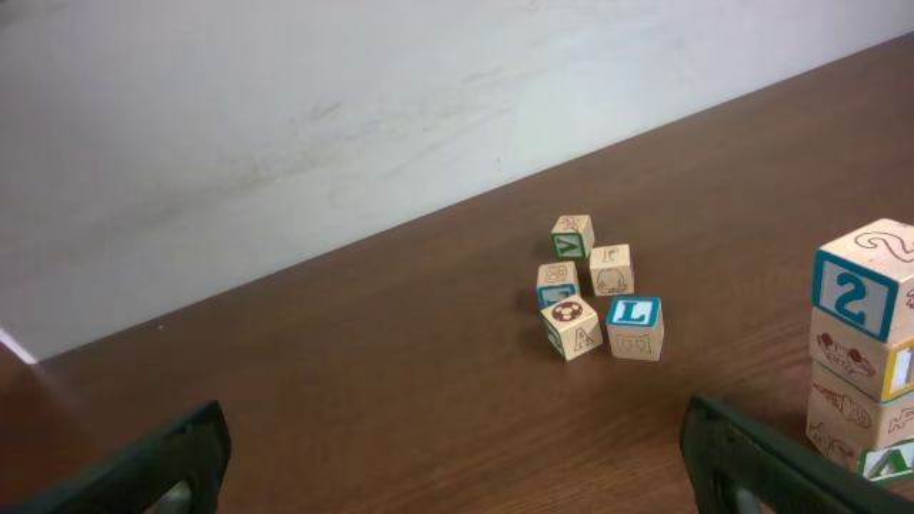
which way to nudge the arm for the blue-and-white-topped block located at (864,263), left or right
=> right
Robot self-check: advance 5 inches in gripper direction; still short of the blue-and-white-topped block located at (864,263)?
=> no
